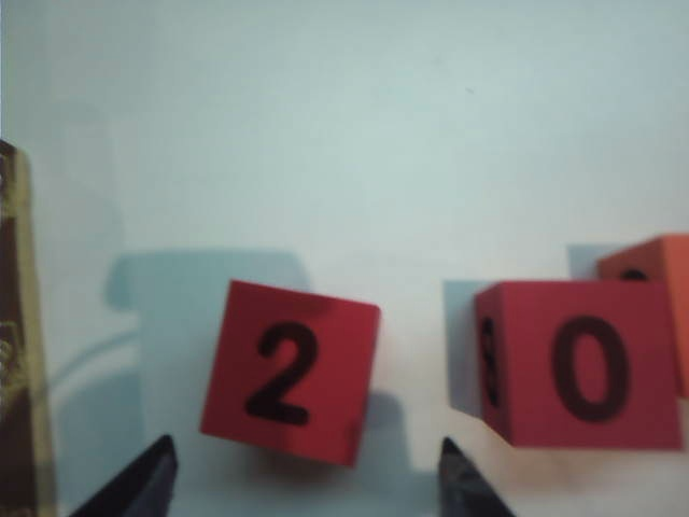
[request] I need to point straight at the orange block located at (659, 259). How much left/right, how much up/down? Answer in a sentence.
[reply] You point straight at the orange block located at (659, 259) after moving 106 mm to the right and 3 mm up.
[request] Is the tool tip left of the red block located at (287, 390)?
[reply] no
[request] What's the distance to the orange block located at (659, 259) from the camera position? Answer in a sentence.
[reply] Measured from the camera, the orange block located at (659, 259) is 158 mm away.
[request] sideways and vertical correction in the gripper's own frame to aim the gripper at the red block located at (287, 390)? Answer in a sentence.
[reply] To line the gripper up with the red block located at (287, 390) in its own frame, it should move 12 mm to the left and 34 mm down.
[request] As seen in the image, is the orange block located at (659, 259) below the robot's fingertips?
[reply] No.
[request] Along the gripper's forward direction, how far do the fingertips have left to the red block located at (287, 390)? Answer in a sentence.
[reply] To be level with the red block located at (287, 390), the gripper must still advance 53 mm.
